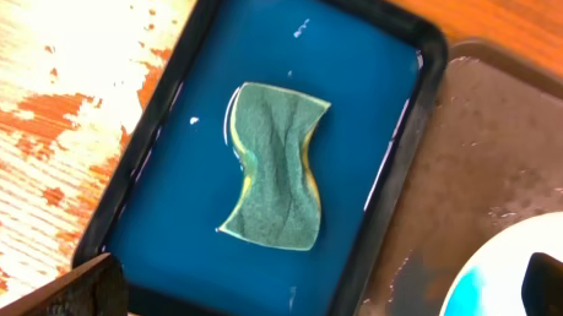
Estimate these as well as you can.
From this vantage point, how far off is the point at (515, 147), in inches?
13.1 inches
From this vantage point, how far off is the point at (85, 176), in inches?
12.0 inches
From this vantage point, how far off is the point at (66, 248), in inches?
12.0 inches
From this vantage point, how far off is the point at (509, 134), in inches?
13.1 inches
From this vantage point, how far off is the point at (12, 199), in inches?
11.9 inches
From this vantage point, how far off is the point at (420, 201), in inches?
12.8 inches
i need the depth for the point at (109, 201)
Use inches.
11.0 inches
